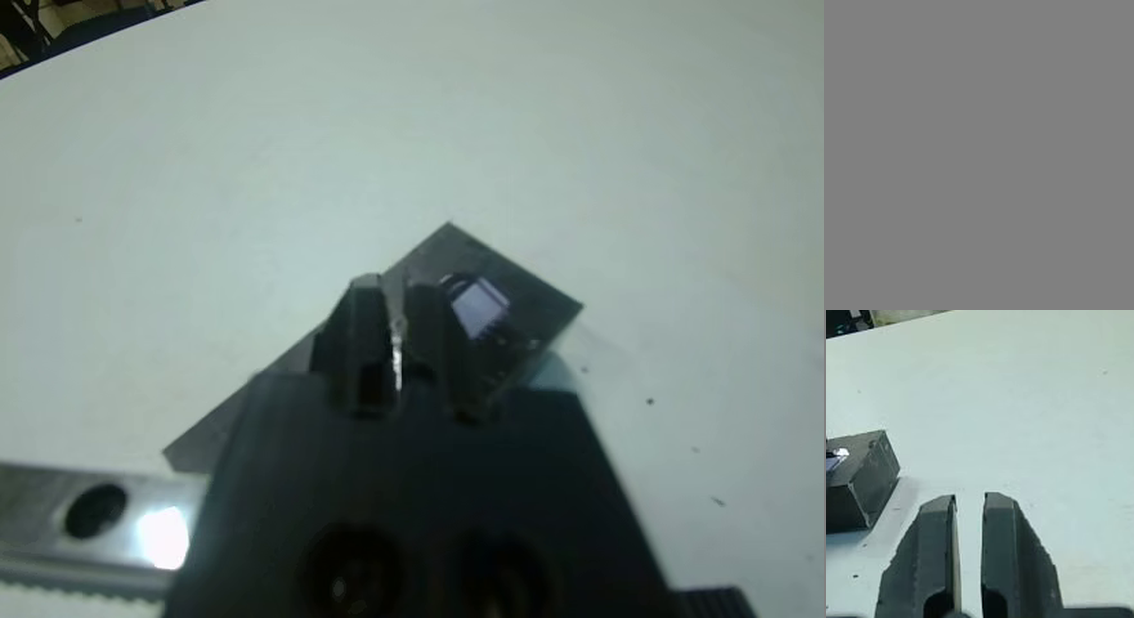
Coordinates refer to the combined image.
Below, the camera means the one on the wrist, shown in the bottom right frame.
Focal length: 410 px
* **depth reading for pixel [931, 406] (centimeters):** 34
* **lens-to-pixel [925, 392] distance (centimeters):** 38
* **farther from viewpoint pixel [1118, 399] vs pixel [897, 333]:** pixel [897, 333]
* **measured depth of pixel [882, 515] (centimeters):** 22
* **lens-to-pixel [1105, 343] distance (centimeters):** 38
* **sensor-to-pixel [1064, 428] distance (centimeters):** 26
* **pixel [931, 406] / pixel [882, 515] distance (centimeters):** 15
